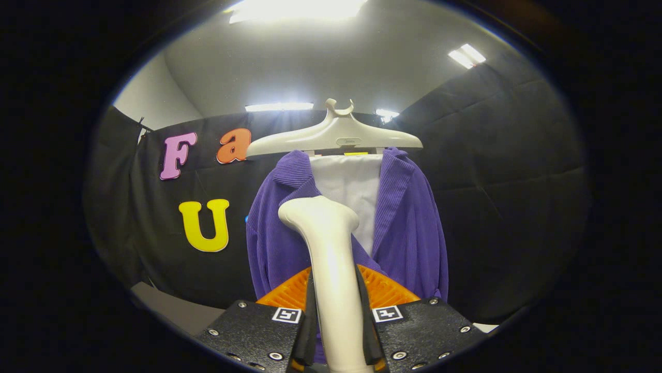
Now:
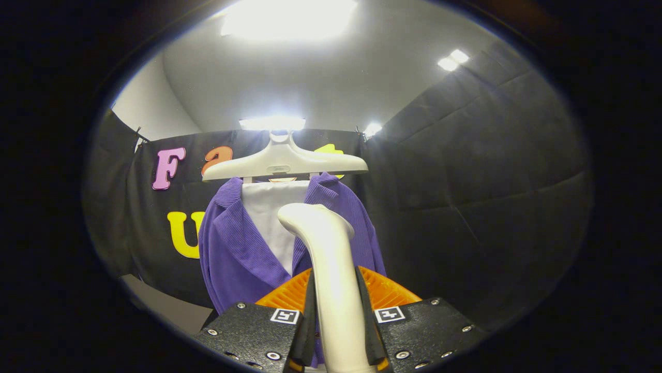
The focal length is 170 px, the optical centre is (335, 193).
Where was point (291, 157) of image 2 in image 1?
[357, 130]
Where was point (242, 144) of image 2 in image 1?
[261, 126]
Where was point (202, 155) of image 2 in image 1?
[216, 139]
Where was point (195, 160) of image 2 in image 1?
[207, 145]
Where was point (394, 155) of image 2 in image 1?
hidden
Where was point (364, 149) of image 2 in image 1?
hidden
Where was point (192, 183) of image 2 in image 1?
[207, 169]
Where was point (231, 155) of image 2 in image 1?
[250, 137]
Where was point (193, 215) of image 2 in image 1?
[209, 204]
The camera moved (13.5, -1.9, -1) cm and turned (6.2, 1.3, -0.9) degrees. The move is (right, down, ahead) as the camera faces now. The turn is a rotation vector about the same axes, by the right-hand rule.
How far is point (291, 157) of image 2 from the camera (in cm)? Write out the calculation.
Match in image 1: (357, 130)
Lens distortion: too large to triangulate
Estimated depth ≈ 36.0 cm
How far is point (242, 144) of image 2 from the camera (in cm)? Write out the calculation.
Match in image 1: (261, 126)
Lens distortion: too large to triangulate
Estimated depth ≈ 98.5 cm
